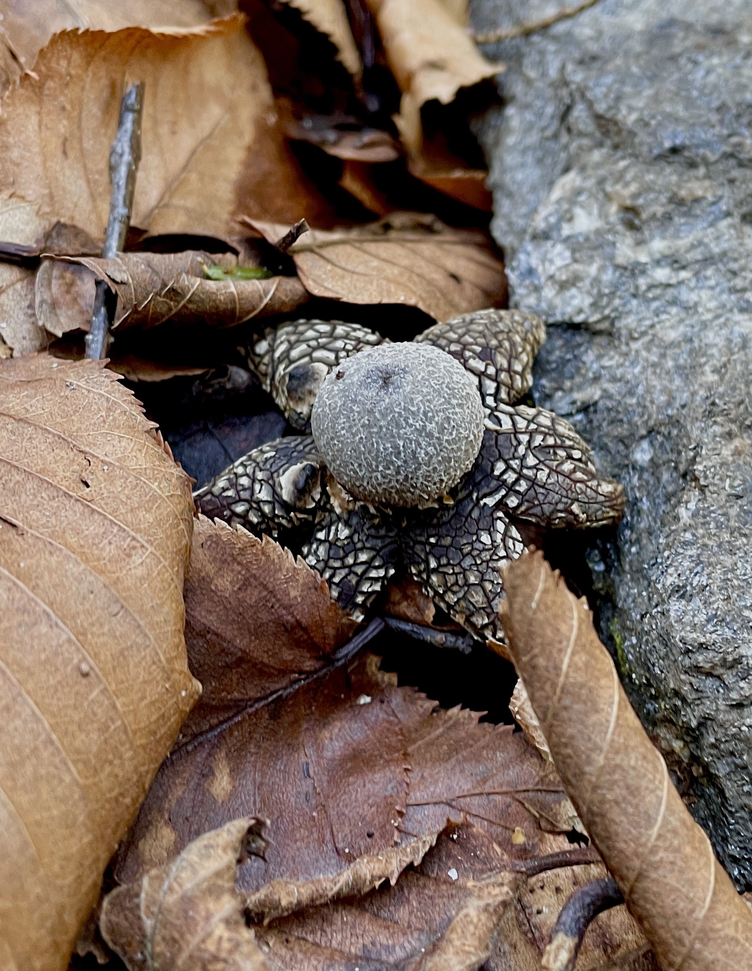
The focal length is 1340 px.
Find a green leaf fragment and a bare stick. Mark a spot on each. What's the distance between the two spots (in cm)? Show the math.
Green leaf fragment: at (236, 273), depth: about 20.6 cm
Bare stick: at (116, 212), depth: about 20.5 cm
Gap in the image plane: about 2.0 cm
Depth gap = 20.6 - 20.5 = 0.1 cm
Distance = sqrt(gap in the image plane^2 + depth gap^2) = sqrt(2.0^2 + 0.1^2) = 2.0 cm
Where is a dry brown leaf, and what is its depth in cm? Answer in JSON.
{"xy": [346, 778], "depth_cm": 17.2}
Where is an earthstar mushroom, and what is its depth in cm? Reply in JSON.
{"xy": [420, 519], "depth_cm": 18.4}
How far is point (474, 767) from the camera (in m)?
0.174
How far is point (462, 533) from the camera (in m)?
0.183
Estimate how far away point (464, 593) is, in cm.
18.1
